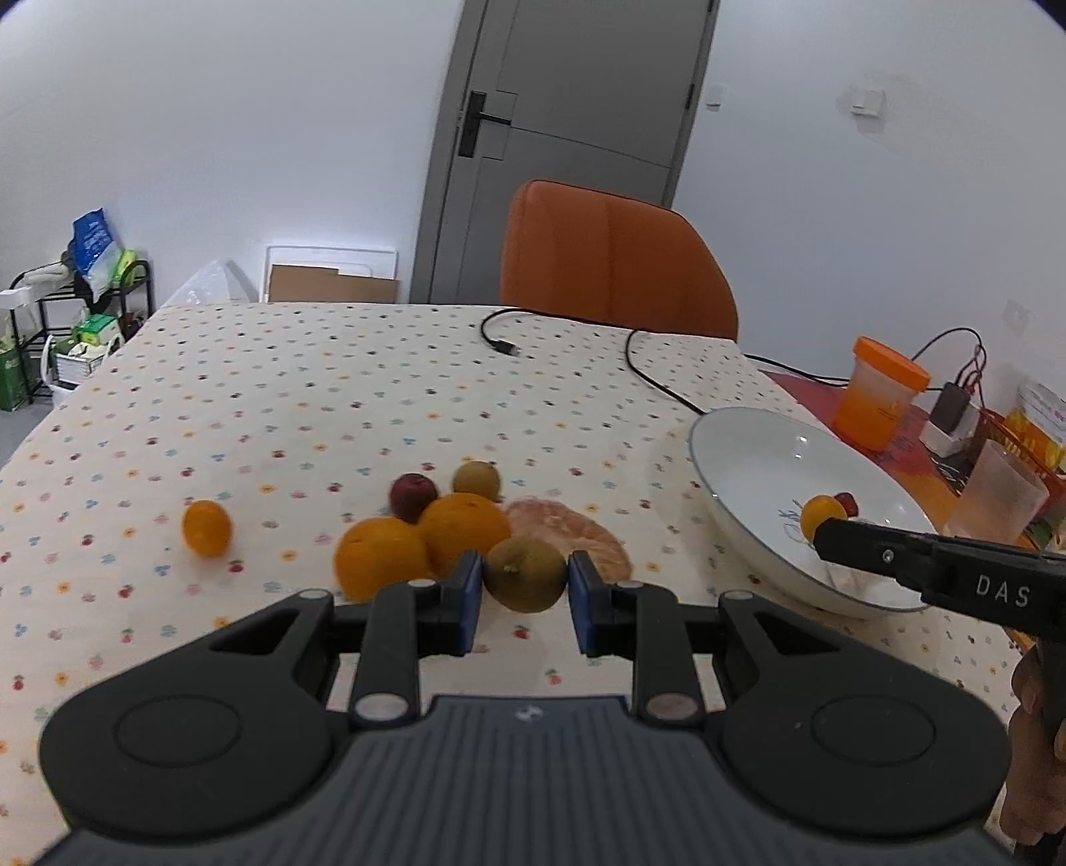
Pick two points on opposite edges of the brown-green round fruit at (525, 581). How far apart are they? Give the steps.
True size ~ 2.3 cm
Endpoints: (525, 537), (525, 613)
Size in pixels = 613 - 537 = 76 px
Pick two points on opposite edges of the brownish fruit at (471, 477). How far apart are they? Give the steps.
True size ~ 2.5 cm
Endpoints: (454, 473), (500, 484)
Size in pixels = sqrt((500 - 454)**2 + (484 - 473)**2) = 47 px
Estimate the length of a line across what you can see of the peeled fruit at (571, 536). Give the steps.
True size ~ 7.0 cm
Endpoints: (504, 504), (632, 565)
Size in pixels = sqrt((632 - 504)**2 + (565 - 504)**2) = 142 px
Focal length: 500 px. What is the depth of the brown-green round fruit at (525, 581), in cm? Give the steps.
Distance = focal length * true size / size in pixels = 500 * 2.3 / 76 = 15.1 cm
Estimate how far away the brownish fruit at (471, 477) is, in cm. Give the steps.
Distance = focal length * true size / size in pixels = 500 * 2.5 / 47 = 26.6 cm
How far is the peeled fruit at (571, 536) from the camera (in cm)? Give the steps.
Distance = focal length * true size / size in pixels = 500 * 7.0 / 142 = 24.6 cm
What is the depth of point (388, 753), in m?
0.049
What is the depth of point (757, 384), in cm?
53.8
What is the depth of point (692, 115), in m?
1.460
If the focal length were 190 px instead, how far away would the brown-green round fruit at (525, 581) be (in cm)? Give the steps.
Distance = focal length * true size / size in pixels = 190 * 2.3 / 76 = 5.7 cm
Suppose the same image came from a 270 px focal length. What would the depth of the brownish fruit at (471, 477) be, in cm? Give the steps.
Distance = focal length * true size / size in pixels = 270 * 2.5 / 47 = 14.4 cm
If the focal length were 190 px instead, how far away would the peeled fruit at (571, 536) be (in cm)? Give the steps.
Distance = focal length * true size / size in pixels = 190 * 7.0 / 142 = 9.4 cm
